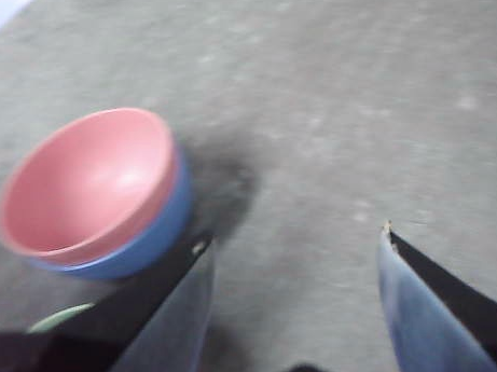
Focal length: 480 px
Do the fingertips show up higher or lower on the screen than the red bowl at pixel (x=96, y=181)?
lower
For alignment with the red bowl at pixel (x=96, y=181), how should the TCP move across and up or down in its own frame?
left by 19.0 cm, down by 12.6 cm
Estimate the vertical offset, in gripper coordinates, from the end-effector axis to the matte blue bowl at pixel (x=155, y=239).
down by 12.9 cm
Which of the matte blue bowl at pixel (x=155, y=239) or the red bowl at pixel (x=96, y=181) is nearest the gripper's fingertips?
the matte blue bowl
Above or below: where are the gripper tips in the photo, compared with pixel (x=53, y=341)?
above
